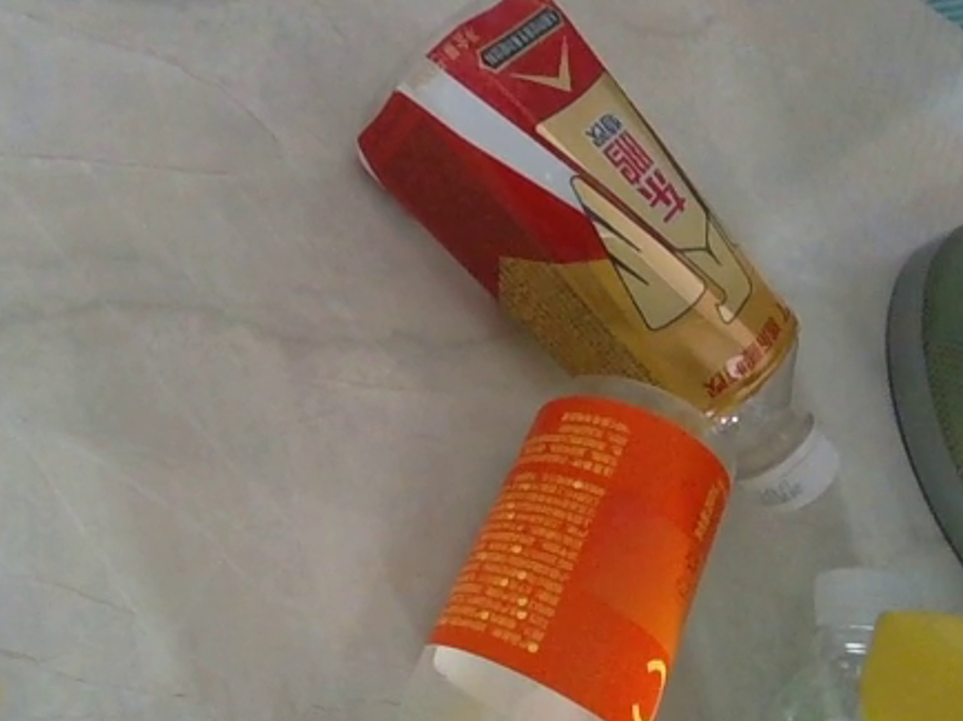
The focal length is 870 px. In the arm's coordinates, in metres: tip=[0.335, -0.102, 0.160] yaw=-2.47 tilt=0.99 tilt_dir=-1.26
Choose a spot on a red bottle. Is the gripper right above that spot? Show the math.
Red bottle: at (575, 196)
Going straight down, the gripper lands at: (144, 709)
Error right in the image: about 0.088 m
Error up in the image: about 0.130 m
Image right, in the arm's axes = (cos(yaw), sin(yaw)) = (cos(-2.47), sin(-2.47)) = (-0.783, -0.622)
Image up, in the arm's axes = (-sin(yaw), cos(yaw)) = (0.622, -0.783)
Move = error right * image right + error up * image up = 0.088 * (-0.783, -0.622) + 0.130 * (0.622, -0.783) = (0.012, -0.157) m
Target = tip + move = (0.335, -0.102) + (0.012, -0.157) = (0.347, -0.259) m
Distance to move = sqrt(0.012^2 + (-0.157)^2) = 0.157 m
Lined up (within 0.02 m)? 0.157 >= 0.02, so no
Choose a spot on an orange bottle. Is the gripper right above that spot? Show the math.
Orange bottle: at (575, 562)
Going straight down, the gripper lands at: (144, 709)
Error right in the image: about 0.086 m
Error up in the image: about 0.031 m
Image right, in the arm's axes = (cos(yaw), sin(yaw)) = (cos(-2.47), sin(-2.47)) = (-0.783, -0.622)
Image up, in the arm's axes = (-sin(yaw), cos(yaw)) = (0.622, -0.783)
Move = error right * image right + error up * image up = 0.086 * (-0.783, -0.622) + 0.031 * (0.622, -0.783) = (-0.048, -0.078) m
Target = tip + move = (0.335, -0.102) + (-0.048, -0.078) = (0.287, -0.180) m
Distance to move = sqrt((-0.048)^2 + (-0.078)^2) = 0.092 m
Lined up (within 0.02 m)? 0.092 >= 0.02, so no
